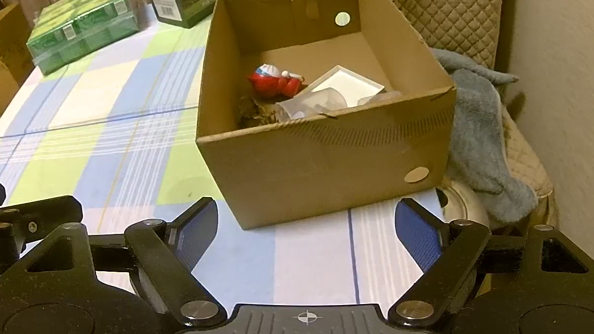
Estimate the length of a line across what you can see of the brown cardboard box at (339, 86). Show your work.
Physical size ≈ 21.9 cm
Opposite edges: (198, 115), (440, 66)
Size in pixels = √((440 - 198)² + (115 - 66)²) = 247 px
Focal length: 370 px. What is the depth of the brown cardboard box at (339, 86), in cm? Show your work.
Distance from the camera = focal length · physical size / size in pixels = 370 · 21.9 / 247 = 32.8 cm
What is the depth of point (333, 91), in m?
0.488
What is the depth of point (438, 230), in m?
0.094
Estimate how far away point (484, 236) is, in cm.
8.4
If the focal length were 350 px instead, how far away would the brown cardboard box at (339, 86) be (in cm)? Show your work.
Distance from the camera = focal length · physical size / size in pixels = 350 · 21.9 / 247 = 31.0 cm
